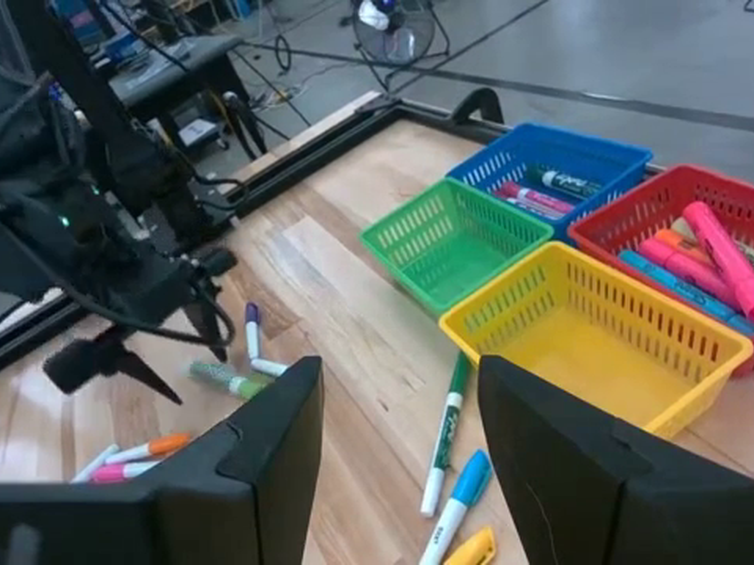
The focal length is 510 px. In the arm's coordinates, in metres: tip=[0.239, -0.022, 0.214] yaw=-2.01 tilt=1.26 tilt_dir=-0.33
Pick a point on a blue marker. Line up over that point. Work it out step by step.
Blue marker: pixel (658, 275)
Spot straight below the gripper: below the picture
Error right in the picture ≈ 0.153 m
Error up in the picture ≈ 0.219 m
Picture right, in the arm's axes = (cos(yaw), sin(yaw)) = (cos(-2.01), sin(-2.01)) = (-0.425, -0.905)
Picture up, in the arm's axes = (-sin(yaw), cos(yaw)) = (0.905, -0.425)
Move = error right * picture right + error up * picture up = 0.153 * (-0.425, -0.905) + 0.219 * (0.905, -0.425) = (0.133, -0.232) m
Target = tip + move = (0.239, -0.022) + (0.133, -0.232) = (0.372, -0.254) m
Distance to move = sqrt(0.133^2 + (-0.232)^2) = 0.267 m
Lined up before moving (within 0.02 m)? 0.267 >= 0.02, so no
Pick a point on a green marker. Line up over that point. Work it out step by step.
Green marker: pixel (453, 402)
Spot straight below the gripper: below the picture
Error right in the picture ≈ -0.013 m
Error up in the picture ≈ 0.159 m
Picture right, in the arm's axes = (cos(yaw), sin(yaw)) = (cos(-2.01), sin(-2.01)) = (-0.425, -0.905)
Picture up, in the arm's axes = (-sin(yaw), cos(yaw)) = (0.905, -0.425)
Move = error right * picture right + error up * picture up = -0.013 * (-0.425, -0.905) + 0.159 * (0.905, -0.425) = (0.149, -0.056) m
Target = tip + move = (0.239, -0.022) + (0.149, -0.056) = (0.388, -0.078) m
Distance to move = sqrt(0.149^2 + (-0.056)^2) = 0.159 m
Lined up before moving (within 0.02 m)? 0.159 >= 0.02, so no
